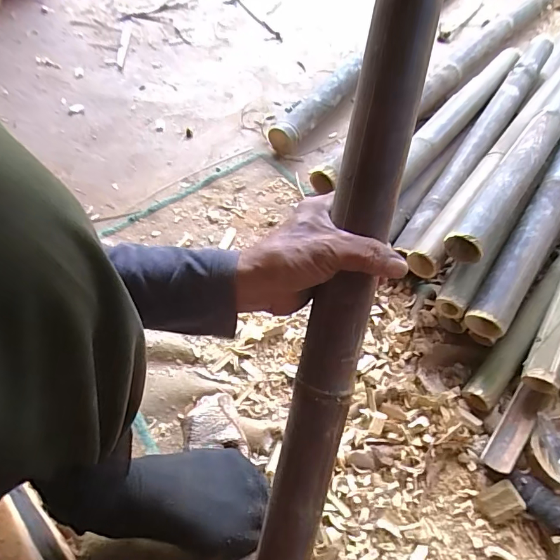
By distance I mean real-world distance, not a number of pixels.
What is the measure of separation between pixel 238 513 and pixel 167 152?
68.6 cm

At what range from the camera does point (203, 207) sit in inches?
31.03

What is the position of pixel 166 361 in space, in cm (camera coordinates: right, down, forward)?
(-16.7, 11.9, 63.1)

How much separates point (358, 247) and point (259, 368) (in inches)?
13.42

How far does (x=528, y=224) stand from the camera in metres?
0.61

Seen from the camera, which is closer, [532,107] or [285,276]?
[285,276]

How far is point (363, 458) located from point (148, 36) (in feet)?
3.54

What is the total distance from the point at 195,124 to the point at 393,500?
2.583ft

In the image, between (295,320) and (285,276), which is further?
(295,320)

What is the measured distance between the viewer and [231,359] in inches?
24.68

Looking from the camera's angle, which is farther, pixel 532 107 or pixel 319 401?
pixel 532 107

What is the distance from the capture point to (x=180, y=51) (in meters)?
1.05

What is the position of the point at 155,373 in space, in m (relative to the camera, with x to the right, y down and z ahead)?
(-0.181, 0.136, 0.622)

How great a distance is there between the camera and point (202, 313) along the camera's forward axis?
1.230 ft

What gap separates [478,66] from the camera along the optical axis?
3.120ft

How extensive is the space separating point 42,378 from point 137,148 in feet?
2.57

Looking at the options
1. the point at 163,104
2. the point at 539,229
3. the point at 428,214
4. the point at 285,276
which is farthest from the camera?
the point at 163,104

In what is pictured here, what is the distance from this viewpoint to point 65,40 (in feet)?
3.57

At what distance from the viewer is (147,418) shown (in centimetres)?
58.4

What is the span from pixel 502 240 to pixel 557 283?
111mm

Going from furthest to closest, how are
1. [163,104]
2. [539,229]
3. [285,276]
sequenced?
1. [163,104]
2. [539,229]
3. [285,276]

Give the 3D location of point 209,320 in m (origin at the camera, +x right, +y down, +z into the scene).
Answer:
(-0.062, 0.036, 0.381)

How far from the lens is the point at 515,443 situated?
20.79 inches
